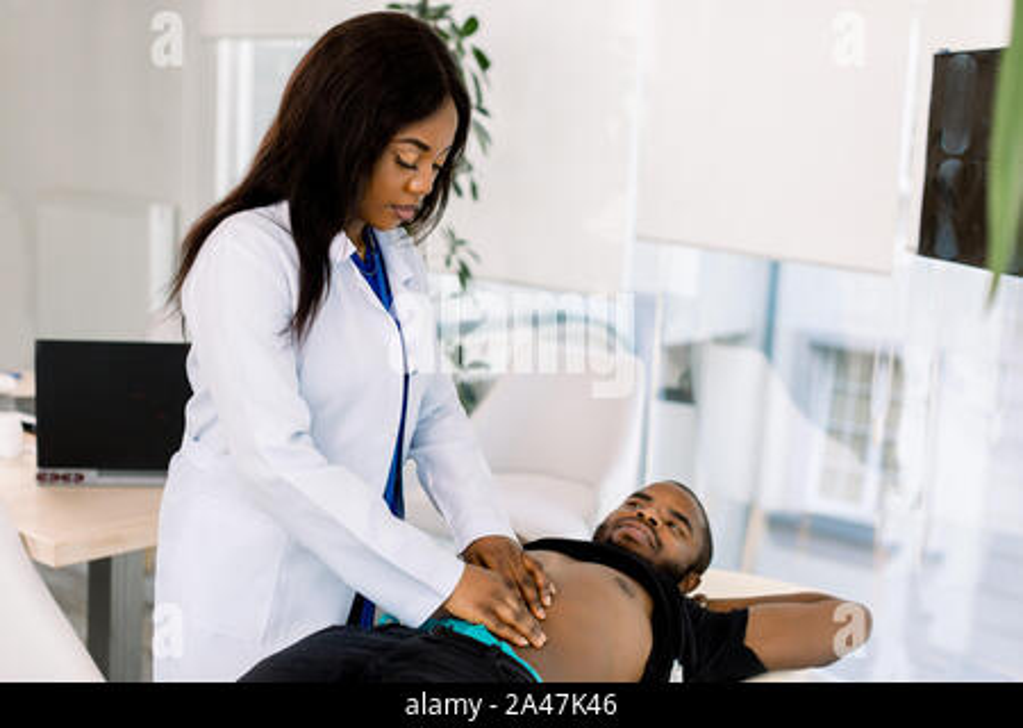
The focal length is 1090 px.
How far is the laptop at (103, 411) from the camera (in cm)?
192.4
